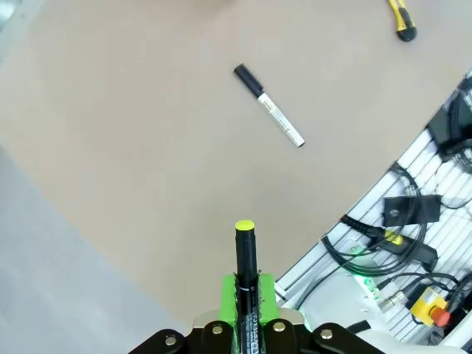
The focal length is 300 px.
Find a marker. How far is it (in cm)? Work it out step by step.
Pixel: (243, 74)
Opposite edges: (237, 66), (302, 145)
Apparent size = √((302 - 237)² + (145 - 66)²) = 102 px
True size ≈ 13.9 cm
Distance from the camera = focal length × true size / apparent size = 300 × 13.9 / 102 = 40.9 cm
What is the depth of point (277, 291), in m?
0.603
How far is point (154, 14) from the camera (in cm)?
36.0
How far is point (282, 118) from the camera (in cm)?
39.3
